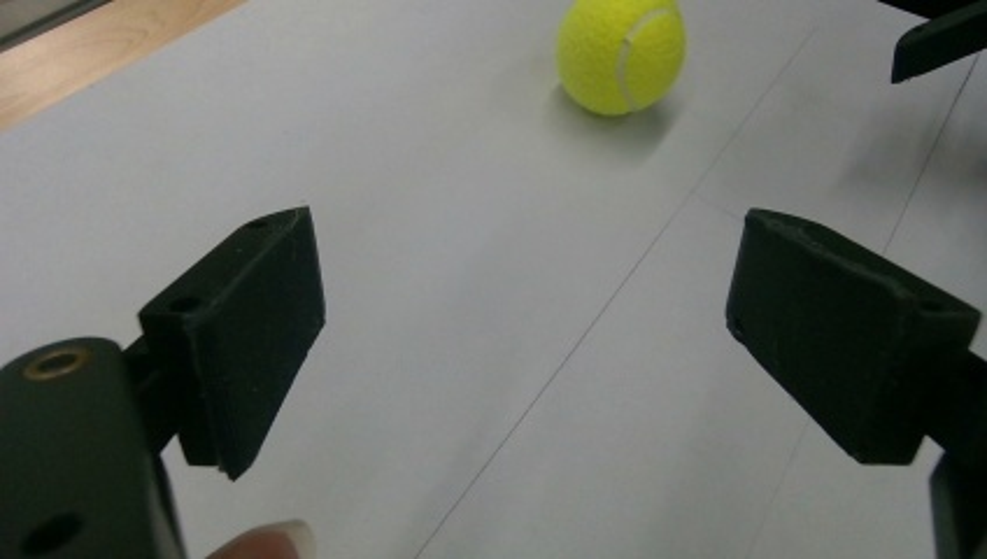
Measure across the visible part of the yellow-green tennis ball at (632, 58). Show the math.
Actual size ≈ 6.2 cm
Edges: (557, 58), (683, 58)
Apparent size = 683 - 557 = 126 px
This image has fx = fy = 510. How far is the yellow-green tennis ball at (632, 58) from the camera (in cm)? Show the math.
Distance from the camera = focal length · actual size / apparent size = 510 · 6.2 / 126 = 25.1 cm
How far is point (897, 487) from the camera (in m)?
0.192
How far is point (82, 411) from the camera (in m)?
0.057
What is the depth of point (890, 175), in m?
0.276
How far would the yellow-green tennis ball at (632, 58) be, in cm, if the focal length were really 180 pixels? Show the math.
Distance from the camera = focal length · actual size / apparent size = 180 · 6.2 / 126 = 8.9 cm
